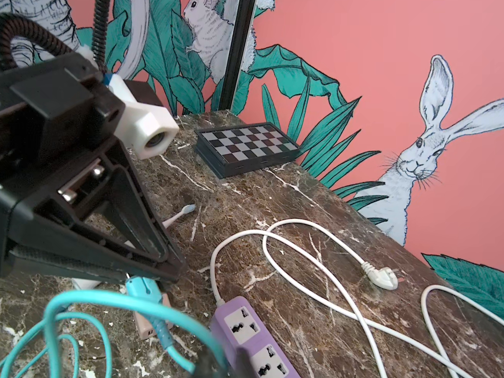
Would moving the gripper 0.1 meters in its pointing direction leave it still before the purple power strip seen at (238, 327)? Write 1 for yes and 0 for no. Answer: 1
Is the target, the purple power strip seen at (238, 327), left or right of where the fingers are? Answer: Right.
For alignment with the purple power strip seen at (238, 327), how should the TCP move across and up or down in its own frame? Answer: 0.019 meters to the right, 0.163 meters down.
